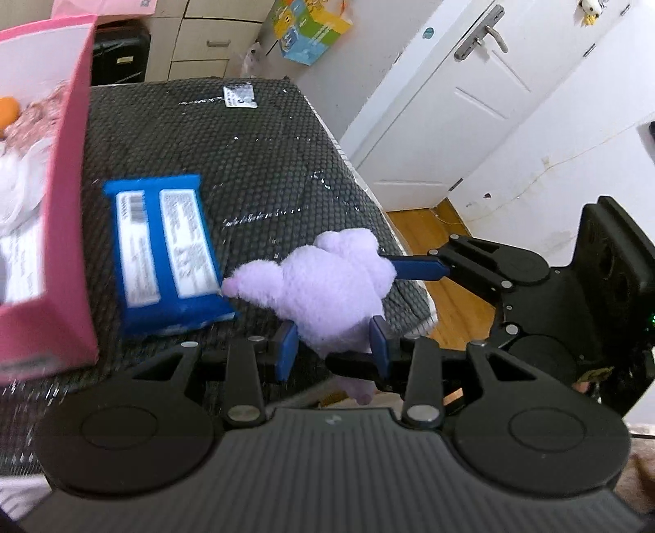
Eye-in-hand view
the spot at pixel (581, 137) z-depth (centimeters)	101
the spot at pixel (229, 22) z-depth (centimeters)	85
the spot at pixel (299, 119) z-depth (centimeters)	37
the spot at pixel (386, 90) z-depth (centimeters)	73
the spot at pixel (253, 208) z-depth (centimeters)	27
